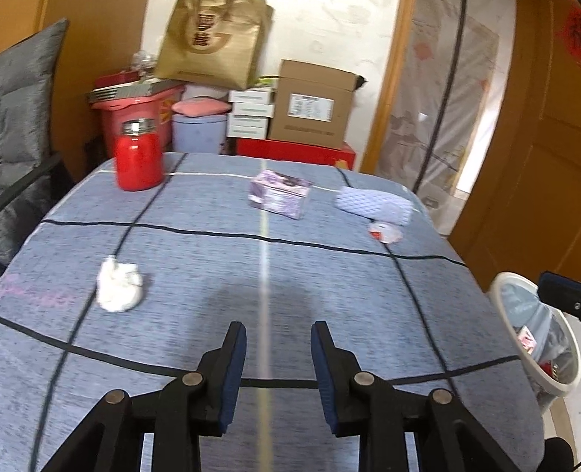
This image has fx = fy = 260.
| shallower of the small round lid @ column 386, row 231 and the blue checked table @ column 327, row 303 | blue checked table |
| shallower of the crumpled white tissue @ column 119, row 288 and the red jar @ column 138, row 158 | crumpled white tissue |
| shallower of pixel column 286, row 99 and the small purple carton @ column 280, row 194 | small purple carton @ column 280, row 194 |
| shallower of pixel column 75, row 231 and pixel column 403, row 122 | pixel column 75, row 231 |
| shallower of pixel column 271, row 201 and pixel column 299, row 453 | pixel column 299, row 453 |
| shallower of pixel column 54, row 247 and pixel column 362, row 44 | pixel column 54, row 247 |
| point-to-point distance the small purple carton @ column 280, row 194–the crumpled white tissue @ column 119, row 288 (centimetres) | 21 |
